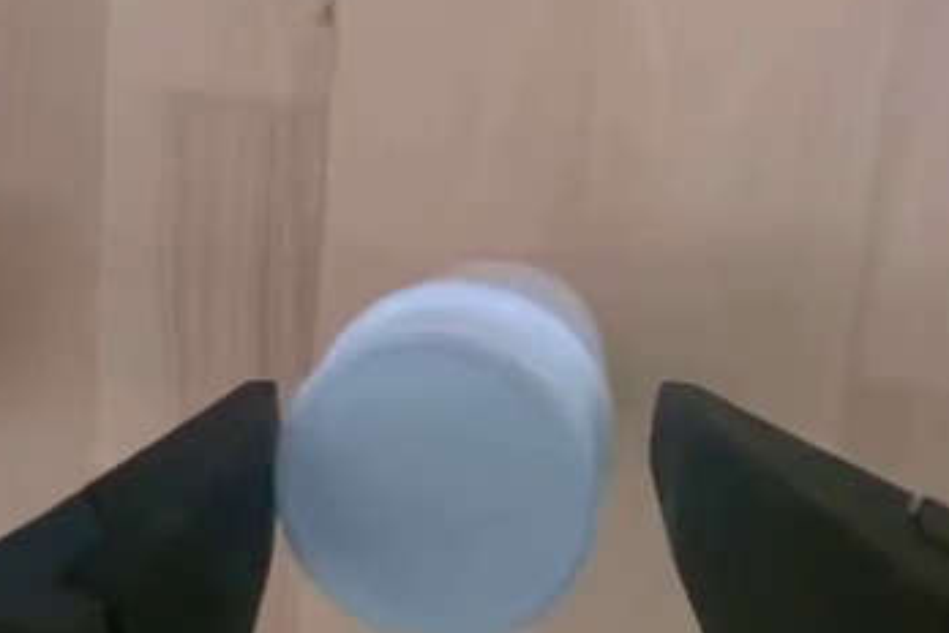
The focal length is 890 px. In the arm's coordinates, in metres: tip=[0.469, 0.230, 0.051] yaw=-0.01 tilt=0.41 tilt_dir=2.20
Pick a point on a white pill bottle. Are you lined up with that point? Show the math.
White pill bottle: pixel (443, 465)
Spot straight below the gripper: (461, 451)
Offset right in the image ~ 0.001 m
Offset up in the image ~ 0.002 m
Image right, in the arm's axes = (cos(yaw), sin(yaw)) = (cos(-0.01), sin(-0.01)) = (1.000, -0.010)
Image up, in the arm's axes = (-sin(yaw), cos(yaw)) = (0.010, 1.000)
Move = offset right * image right + offset up * image up = 0.001 * (1.000, -0.010) + 0.002 * (0.010, 1.000) = (0.001, 0.002) m
Goal = tip + move = (0.469, 0.230) + (0.001, 0.002) = (0.470, 0.232) m
Distance to move = sqrt(0.001**2 + 0.002**2) = 0.002 m
Lined up (within 0.02 m)? 0.002 < 0.02, so yes
